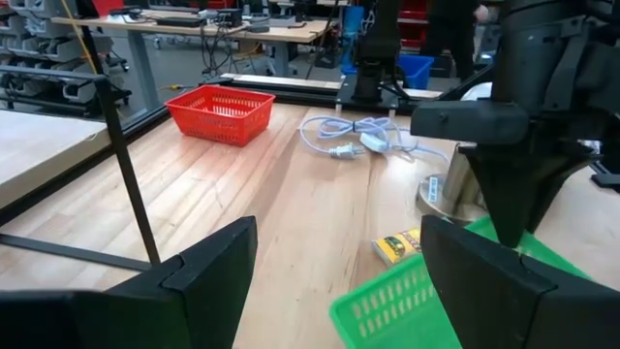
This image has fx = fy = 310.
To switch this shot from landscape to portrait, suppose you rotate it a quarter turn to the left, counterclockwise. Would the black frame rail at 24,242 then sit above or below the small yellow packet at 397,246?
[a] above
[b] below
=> [b]
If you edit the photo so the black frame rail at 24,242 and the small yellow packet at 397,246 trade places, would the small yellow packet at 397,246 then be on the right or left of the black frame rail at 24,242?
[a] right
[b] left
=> [b]
